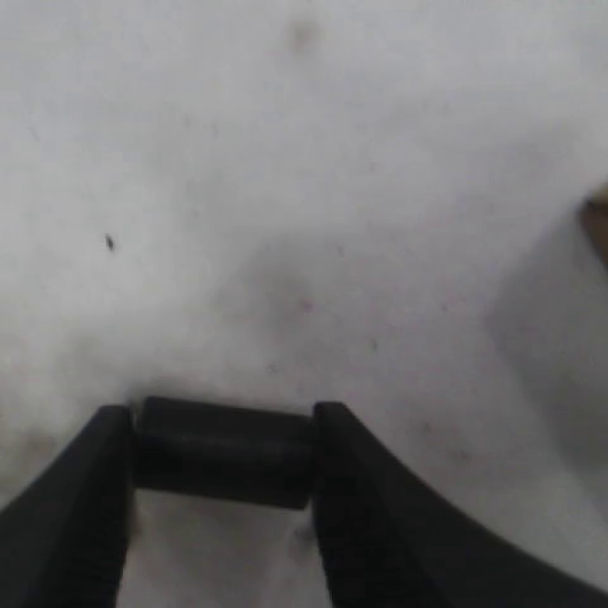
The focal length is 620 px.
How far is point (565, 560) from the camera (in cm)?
15.0
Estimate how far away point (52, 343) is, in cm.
12.7
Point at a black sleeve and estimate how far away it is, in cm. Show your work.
Location: (223, 454)
Endpoints: (217, 497), (229, 407)
Size in the image = sqrt((229 - 217)^2 + (497 - 407)^2) = 91 px
Actual size: about 1.7 cm
Distance = focal length * actual size / size in the image = 620 * 1.7 / 91 = 11.6 cm
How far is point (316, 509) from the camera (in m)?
0.113
